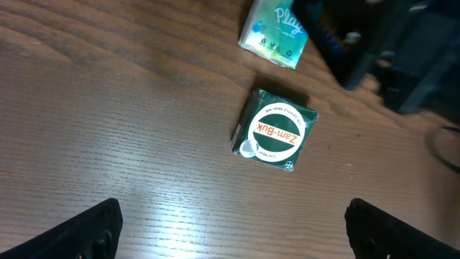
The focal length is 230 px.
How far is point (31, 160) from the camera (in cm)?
19.5
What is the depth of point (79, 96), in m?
0.192
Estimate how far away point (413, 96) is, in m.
0.121
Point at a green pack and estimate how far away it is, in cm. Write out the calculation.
Location: (277, 121)
Endpoints: (259, 161), (286, 99)
Span in pixels = sqrt((286 - 259)^2 + (161 - 99)^2) = 68 px
Actual span: about 6.1 cm
Distance = focal length * actual span / span in pixels = 230 * 6.1 / 68 = 20.6 cm
